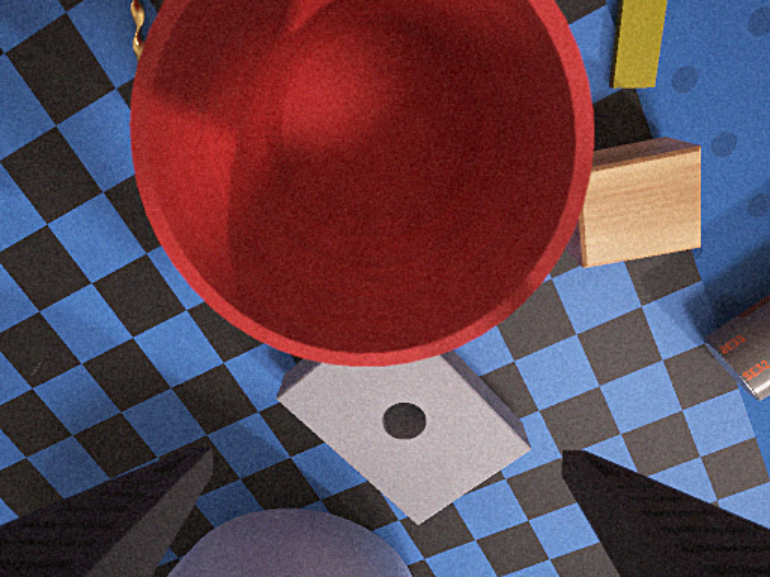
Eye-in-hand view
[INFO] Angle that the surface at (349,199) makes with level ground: 0°
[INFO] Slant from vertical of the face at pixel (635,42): 90°
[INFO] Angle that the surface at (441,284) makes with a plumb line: 10°
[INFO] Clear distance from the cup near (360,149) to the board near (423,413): 1.2 cm
